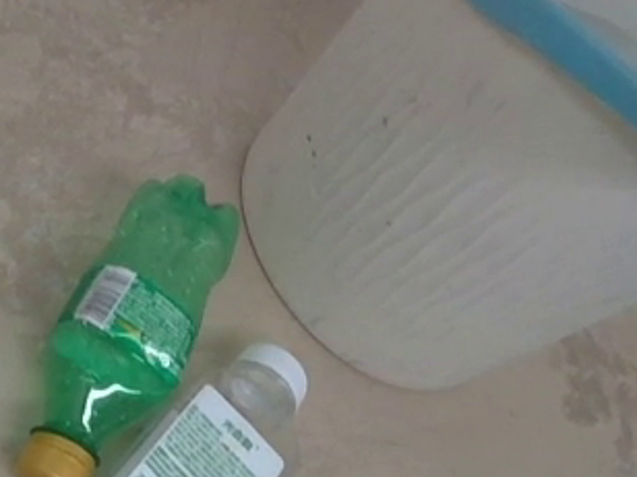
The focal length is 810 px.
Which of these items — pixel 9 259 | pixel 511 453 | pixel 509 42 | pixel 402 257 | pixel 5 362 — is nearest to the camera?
pixel 509 42

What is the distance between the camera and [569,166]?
0.35 meters

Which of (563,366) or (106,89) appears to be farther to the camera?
(563,366)

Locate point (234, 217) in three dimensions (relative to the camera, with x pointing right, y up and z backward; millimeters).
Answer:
(-43, 11, -414)

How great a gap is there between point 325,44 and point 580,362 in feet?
1.07

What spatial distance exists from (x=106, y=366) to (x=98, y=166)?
0.496 ft

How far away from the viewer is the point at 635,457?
2.072 feet

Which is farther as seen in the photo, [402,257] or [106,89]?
[106,89]

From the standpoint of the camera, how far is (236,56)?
595 mm

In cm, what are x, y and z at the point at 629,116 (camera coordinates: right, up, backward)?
(11.9, 4.7, -31.7)

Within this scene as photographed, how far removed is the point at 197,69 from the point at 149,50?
1.48 inches

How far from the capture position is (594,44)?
31.2cm

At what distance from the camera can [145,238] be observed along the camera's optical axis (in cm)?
38.4

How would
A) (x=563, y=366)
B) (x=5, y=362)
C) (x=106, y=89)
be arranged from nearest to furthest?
1. (x=5, y=362)
2. (x=106, y=89)
3. (x=563, y=366)

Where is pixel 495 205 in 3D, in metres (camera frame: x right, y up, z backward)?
(0.081, 0.016, -0.382)

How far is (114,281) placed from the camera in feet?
1.19

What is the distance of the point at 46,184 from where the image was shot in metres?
0.43

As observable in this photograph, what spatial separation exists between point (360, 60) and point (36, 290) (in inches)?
7.99

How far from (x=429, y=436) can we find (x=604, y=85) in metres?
0.27

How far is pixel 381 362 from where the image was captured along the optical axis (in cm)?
49.2

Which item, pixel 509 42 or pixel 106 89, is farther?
pixel 106 89

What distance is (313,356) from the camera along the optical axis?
0.49m

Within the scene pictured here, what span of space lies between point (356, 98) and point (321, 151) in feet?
0.13
